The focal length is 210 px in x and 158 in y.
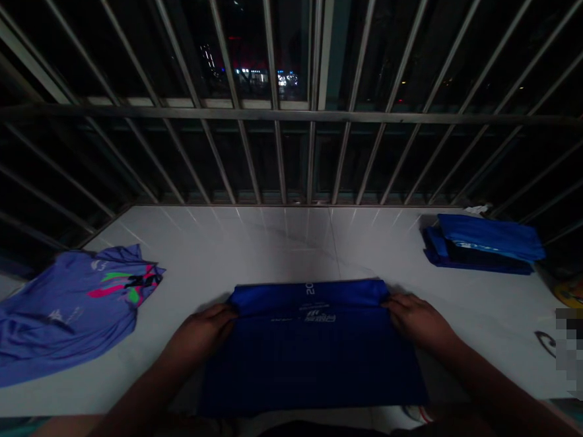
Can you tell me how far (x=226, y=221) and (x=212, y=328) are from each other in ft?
2.027

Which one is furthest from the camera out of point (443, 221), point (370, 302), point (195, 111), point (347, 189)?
point (347, 189)

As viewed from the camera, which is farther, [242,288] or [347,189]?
[347,189]

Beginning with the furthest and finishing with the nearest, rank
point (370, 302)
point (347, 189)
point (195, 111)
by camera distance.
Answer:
point (347, 189) > point (195, 111) > point (370, 302)

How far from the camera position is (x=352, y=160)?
2.681ft

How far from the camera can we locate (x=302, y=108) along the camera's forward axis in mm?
547

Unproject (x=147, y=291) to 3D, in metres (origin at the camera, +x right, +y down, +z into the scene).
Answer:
(-0.357, 0.241, 0.562)

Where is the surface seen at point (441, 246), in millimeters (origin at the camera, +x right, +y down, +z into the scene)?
(451, 111, 581)

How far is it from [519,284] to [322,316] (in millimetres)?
601

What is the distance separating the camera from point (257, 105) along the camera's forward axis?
58.1 cm

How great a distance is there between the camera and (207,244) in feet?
3.407

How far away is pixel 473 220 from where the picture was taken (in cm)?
58.3

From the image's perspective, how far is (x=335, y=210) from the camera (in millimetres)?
880

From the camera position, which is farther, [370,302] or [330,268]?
[330,268]

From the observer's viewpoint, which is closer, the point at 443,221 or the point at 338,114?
the point at 338,114

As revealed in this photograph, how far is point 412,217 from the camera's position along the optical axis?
2.827 ft

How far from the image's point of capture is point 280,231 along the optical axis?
1016 millimetres

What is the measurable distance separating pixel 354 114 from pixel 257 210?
593mm

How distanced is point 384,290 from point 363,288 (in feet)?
0.169

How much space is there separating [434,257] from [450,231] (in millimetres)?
113

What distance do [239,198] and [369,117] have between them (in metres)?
0.609

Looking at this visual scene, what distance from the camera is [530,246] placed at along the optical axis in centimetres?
51.3

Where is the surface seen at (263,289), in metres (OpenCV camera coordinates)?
(-0.069, 0.245, 0.560)
